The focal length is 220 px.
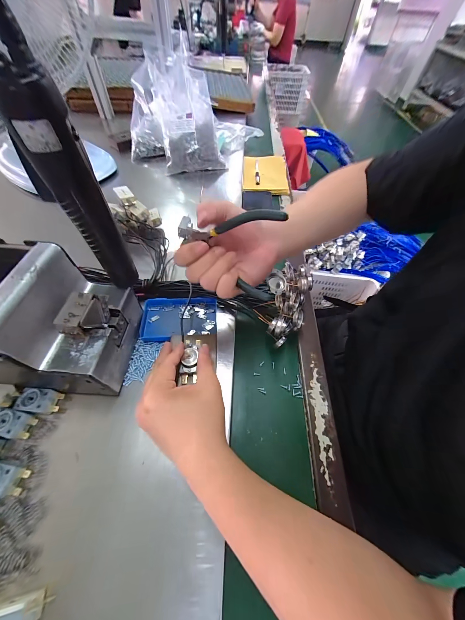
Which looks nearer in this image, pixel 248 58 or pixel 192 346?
pixel 192 346

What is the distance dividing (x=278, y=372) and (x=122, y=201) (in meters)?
0.426

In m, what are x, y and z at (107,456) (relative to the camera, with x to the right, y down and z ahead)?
(-0.158, 0.185, 0.280)

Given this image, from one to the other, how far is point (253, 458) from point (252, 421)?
4.2 centimetres

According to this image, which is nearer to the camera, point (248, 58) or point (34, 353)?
point (34, 353)

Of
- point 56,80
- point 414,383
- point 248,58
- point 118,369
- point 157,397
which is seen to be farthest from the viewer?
point 248,58

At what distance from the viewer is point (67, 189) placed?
178 millimetres

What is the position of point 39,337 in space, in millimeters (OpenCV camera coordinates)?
(-205, 29, 236)

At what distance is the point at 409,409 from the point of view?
0.244 meters

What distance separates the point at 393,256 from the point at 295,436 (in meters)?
1.179

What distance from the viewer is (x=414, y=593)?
0.180 meters

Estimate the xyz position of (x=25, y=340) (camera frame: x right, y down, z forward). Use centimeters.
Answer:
(-20.4, 3.0, 21.8)

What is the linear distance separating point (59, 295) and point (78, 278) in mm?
34

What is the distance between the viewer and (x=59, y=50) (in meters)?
0.738

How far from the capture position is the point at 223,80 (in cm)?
120.8

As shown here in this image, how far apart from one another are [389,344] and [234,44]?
258.3 centimetres

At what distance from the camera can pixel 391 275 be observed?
1114 millimetres

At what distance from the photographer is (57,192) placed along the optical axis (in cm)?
17.8

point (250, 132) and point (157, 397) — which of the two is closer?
point (157, 397)

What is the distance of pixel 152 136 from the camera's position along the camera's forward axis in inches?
26.40

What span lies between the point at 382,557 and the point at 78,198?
0.415 meters

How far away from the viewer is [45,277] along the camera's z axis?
9.45 inches

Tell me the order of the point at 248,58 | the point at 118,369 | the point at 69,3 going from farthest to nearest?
the point at 248,58 > the point at 69,3 > the point at 118,369
